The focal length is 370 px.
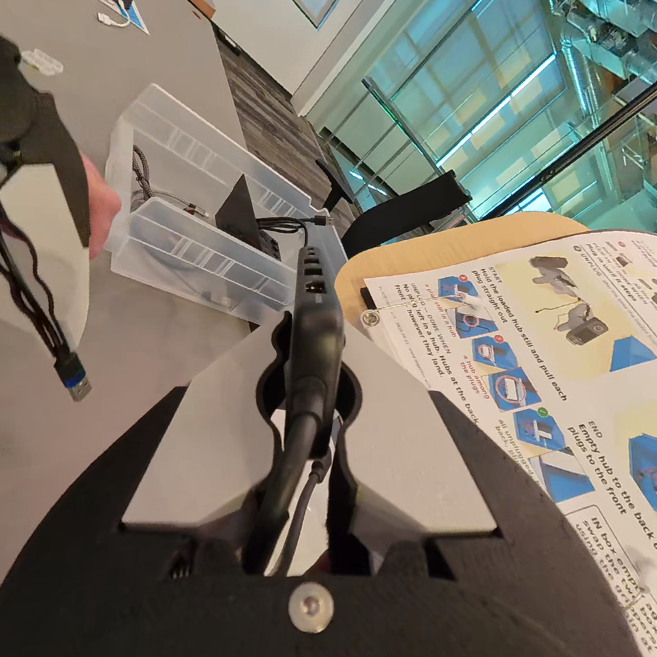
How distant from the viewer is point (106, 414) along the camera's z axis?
263mm

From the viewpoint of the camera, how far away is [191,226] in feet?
1.05

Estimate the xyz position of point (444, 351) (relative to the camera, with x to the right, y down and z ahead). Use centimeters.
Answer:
(7.9, 1.7, 26.1)

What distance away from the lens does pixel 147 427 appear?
0.259 feet

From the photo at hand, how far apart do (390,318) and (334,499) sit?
16.3cm

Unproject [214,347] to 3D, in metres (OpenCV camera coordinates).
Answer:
(-0.123, 0.021, 0.388)

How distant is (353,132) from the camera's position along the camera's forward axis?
201.38 inches

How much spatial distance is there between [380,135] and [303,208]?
5.26 meters

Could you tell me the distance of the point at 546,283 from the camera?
0.986 ft

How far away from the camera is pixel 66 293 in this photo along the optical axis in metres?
0.19

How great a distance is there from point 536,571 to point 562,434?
21.5 centimetres

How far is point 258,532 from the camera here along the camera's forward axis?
0.06 m

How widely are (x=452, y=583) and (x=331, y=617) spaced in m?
0.02

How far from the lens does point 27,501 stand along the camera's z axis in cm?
20.0

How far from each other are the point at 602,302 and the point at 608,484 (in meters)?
0.14

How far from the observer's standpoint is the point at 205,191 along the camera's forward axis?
50.9 centimetres

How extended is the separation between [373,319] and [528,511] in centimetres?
19.6

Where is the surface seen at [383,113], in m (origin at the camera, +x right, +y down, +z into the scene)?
(0.681, -2.765, 5.054)
